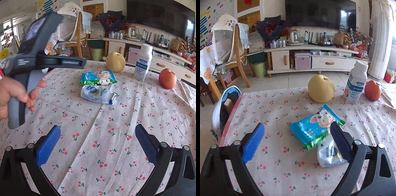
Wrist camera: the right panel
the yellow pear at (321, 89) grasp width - 8.2 centimetres.
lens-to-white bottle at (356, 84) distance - 22.2 centimetres.
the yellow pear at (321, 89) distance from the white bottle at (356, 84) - 10.8 centimetres.
